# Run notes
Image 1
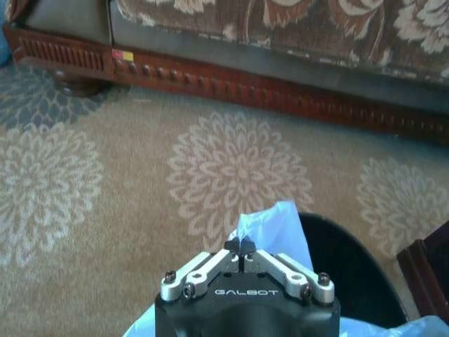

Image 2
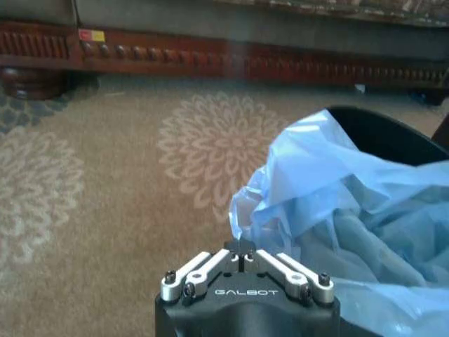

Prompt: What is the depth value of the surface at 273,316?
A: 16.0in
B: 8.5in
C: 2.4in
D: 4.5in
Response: D

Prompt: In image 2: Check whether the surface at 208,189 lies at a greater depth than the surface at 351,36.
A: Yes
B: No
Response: B

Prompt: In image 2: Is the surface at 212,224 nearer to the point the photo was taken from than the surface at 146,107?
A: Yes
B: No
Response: A

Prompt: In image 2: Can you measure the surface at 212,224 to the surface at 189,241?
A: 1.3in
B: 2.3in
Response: B

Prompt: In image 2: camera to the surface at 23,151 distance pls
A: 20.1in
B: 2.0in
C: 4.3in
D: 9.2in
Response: A

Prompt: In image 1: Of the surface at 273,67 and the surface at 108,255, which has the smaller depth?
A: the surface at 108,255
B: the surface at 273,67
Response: A

